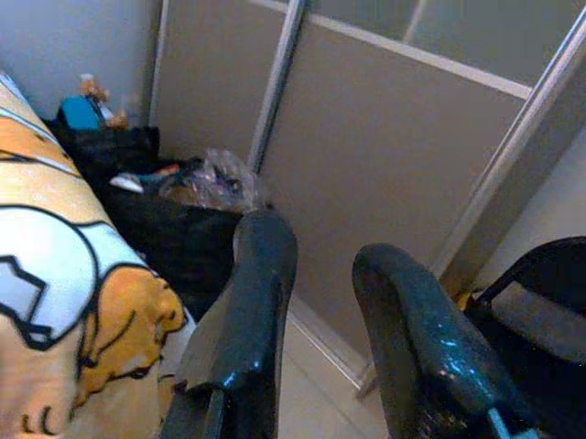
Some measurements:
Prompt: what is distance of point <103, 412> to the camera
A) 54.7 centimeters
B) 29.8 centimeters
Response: B

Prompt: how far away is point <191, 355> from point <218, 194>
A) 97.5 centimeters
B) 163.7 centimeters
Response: A

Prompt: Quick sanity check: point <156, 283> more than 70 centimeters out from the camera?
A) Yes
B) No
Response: B

